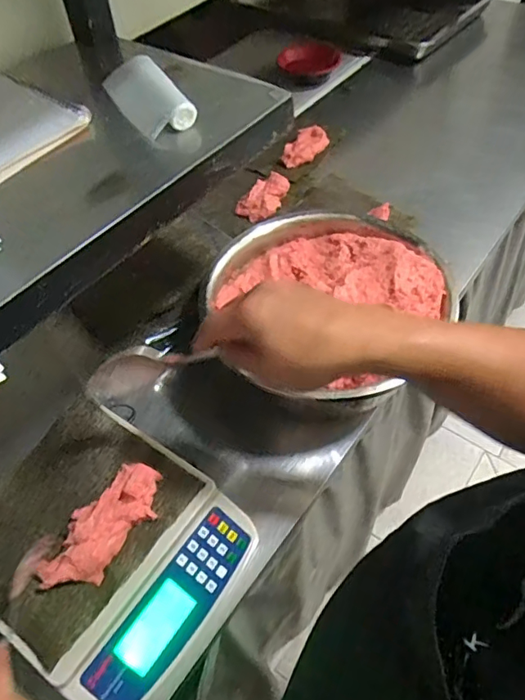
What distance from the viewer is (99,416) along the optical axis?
0.574 metres

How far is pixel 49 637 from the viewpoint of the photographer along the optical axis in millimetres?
449

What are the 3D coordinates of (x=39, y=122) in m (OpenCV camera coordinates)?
(-0.219, -0.224, 0.509)

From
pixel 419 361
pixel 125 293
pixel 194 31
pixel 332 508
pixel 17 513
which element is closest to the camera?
pixel 419 361

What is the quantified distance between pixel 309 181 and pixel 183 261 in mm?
312

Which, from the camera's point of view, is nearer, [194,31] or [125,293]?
[125,293]

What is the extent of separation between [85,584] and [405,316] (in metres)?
0.366

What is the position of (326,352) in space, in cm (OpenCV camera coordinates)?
(4.7, 0.1, 37.7)

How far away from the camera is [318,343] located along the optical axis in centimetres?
37.7

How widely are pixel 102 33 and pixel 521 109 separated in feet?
2.523

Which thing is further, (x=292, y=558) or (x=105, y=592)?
(x=292, y=558)

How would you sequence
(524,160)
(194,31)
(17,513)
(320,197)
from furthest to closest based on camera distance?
(194,31), (524,160), (320,197), (17,513)

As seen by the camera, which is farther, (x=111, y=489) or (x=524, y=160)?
(x=524, y=160)

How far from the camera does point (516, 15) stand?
130.4cm

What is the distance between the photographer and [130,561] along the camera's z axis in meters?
0.484

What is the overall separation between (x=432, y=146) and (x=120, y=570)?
105.2 cm

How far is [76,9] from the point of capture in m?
0.593

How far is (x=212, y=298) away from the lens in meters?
0.613

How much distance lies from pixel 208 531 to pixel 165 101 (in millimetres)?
418

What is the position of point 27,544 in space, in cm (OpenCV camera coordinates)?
(-22.8, 18.8, 50.3)

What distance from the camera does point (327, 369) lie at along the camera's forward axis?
38.0 cm

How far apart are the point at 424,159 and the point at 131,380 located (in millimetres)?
969

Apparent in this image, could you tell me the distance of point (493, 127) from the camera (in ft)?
3.383
